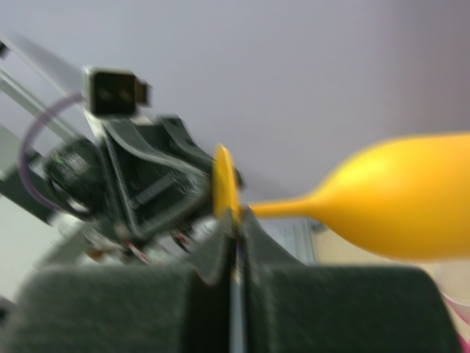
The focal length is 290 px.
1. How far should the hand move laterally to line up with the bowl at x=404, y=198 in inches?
right by 3.4
